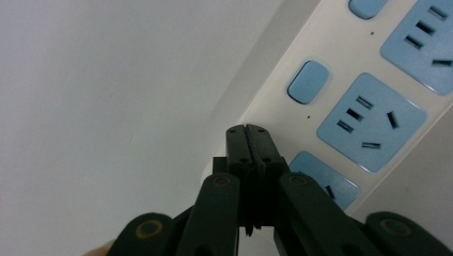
### For my lab report, what is the width of the blue button at (x=307, y=83)?
1.2 cm, roughly.

### Need to know how long the blue button at (x=307, y=83) is before moving on.
I'd put the blue button at (x=307, y=83) at 1.8 cm.

